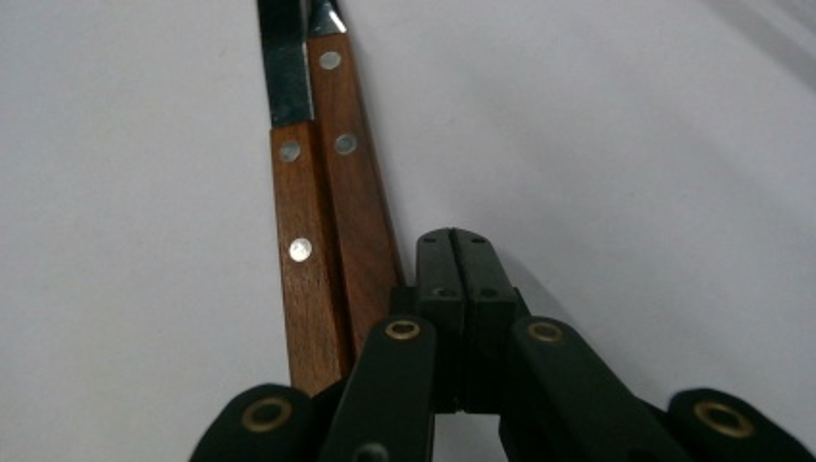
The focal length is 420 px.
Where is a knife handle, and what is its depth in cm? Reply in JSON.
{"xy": [318, 343], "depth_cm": 9.8}
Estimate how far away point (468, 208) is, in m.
0.11
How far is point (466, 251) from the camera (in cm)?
8.7
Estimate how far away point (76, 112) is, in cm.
12.9
